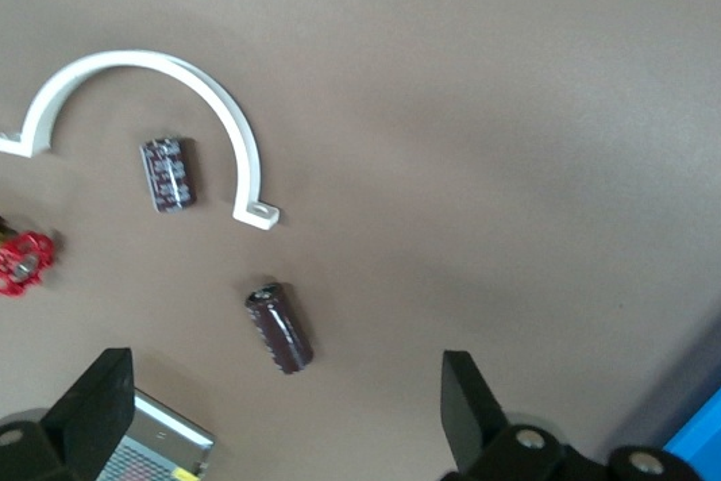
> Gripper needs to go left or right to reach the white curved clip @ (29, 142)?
left
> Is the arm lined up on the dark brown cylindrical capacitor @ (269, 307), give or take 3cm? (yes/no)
no
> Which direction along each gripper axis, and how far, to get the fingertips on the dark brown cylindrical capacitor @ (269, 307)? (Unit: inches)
left by 1.0, down by 1.8, forward by 8.2
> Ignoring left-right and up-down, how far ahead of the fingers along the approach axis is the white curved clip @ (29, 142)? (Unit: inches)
7.8
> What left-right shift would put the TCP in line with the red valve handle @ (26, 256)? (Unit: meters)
left by 0.202
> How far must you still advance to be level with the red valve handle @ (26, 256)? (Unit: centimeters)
21.1
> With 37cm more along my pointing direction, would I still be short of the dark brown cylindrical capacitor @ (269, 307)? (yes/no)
no
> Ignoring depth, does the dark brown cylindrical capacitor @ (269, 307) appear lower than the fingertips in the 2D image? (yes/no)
no
